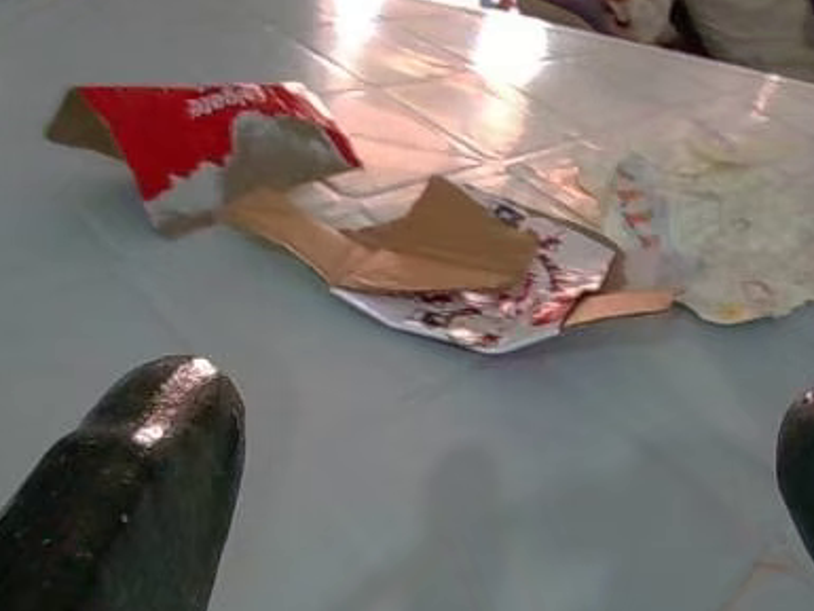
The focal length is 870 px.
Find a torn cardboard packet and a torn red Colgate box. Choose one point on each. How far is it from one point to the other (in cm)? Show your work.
Torn cardboard packet: pixel (474, 271), depth ≈ 33.5 cm
Torn red Colgate box: pixel (201, 146), depth ≈ 34.0 cm
Offset in the image plane ≈ 11.8 cm
Depth offset = 34.0 - 33.5 = 0.5 cm
Straight-line distance = √(offset in the image plane² + depth offset²) = √(11.8² + 0.5²) = 11.8 cm
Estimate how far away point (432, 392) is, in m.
0.284
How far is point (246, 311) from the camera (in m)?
0.299
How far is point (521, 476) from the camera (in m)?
0.259
